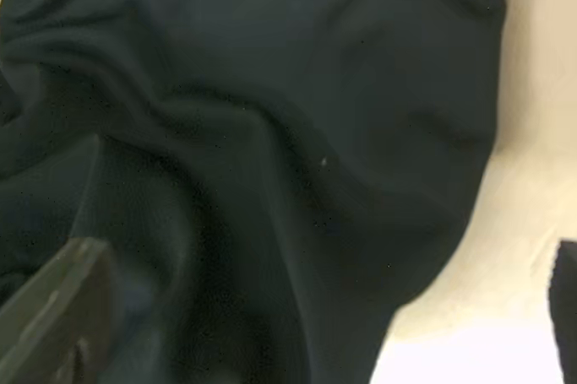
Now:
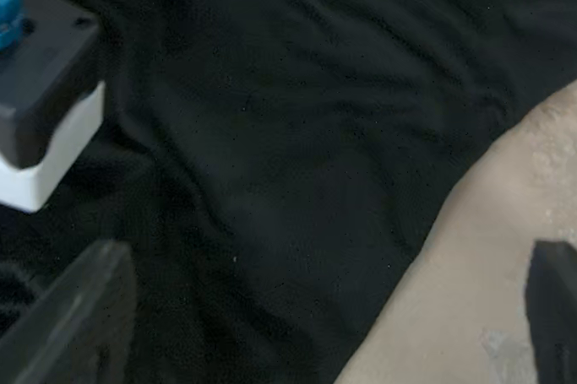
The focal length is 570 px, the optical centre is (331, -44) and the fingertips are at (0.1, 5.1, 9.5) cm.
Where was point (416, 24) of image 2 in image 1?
out of view
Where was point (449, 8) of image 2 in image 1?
out of view
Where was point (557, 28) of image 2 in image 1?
out of view
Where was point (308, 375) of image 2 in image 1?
[429, 236]
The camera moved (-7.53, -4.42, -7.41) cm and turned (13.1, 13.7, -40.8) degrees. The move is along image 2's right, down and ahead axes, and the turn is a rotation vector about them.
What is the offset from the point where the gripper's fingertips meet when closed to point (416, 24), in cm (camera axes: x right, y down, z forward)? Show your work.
Match in image 1: out of view, so can't triangulate
Estimated depth ~ 32.7 cm
Right of the camera ~ 4.8 cm
Down from the camera ~ 3.7 cm
Offset = (right, down, depth) - fingertips = (4.8, 3.7, 32.7) - (0.1, 5.1, 9.5) = (4.7, -1.4, 23.2) cm
Would closing now pinch that exact spot? no
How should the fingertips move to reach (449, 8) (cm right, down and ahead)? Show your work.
Match in image 1: out of view, so can't triangulate
Estimated depth ~ 32.7 cm
Right of the camera ~ 6.8 cm
Down from the camera ~ 2.8 cm
Offset = (right, down, depth) - fingertips = (6.8, 2.8, 32.7) - (0.1, 5.1, 9.5) = (6.7, -2.3, 23.2) cm
Would closing now pinch that exact spot? no
